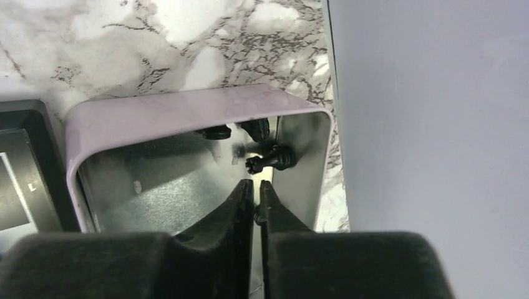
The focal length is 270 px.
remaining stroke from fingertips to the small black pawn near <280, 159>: 1 inch
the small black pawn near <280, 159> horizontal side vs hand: right
